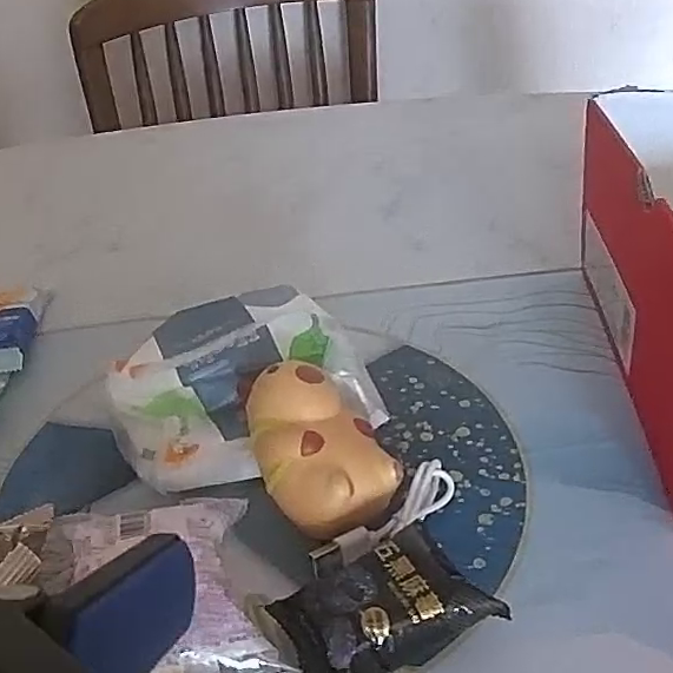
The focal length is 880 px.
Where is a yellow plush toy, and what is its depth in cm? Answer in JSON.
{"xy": [323, 462], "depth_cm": 32.7}
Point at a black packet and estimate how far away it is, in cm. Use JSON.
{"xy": [382, 612], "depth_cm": 28.4}
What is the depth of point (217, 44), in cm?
124.1
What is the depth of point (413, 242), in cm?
53.9
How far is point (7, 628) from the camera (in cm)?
8.1
